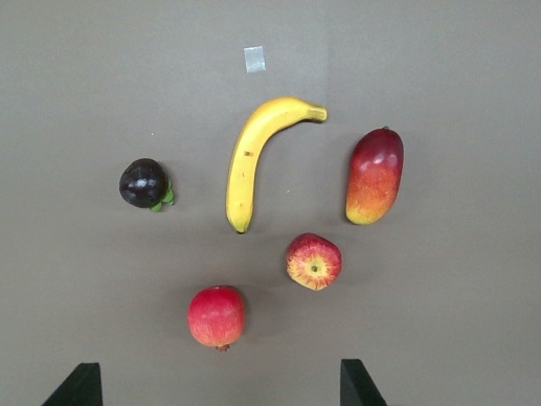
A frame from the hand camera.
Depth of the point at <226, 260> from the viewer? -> approx. 0.561m
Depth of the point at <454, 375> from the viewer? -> approx. 0.596m
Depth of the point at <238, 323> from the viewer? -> approx. 0.517m
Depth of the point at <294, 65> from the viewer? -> approx. 0.520m
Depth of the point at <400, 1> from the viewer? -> approx. 0.510m
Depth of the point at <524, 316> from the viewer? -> approx. 0.581m
